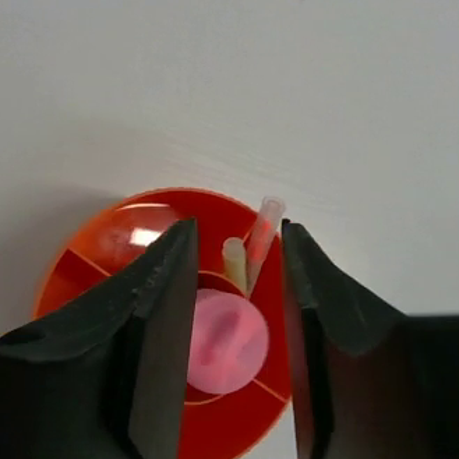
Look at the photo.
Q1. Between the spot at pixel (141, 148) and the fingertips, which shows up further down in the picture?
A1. the fingertips

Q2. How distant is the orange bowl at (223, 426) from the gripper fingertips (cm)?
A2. ~18.9 centimeters

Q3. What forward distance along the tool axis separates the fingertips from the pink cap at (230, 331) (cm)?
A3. ~1.3 centimeters

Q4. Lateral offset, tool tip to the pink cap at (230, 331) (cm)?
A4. 0.6 centimeters to the left

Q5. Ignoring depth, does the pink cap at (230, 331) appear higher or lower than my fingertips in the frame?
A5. lower

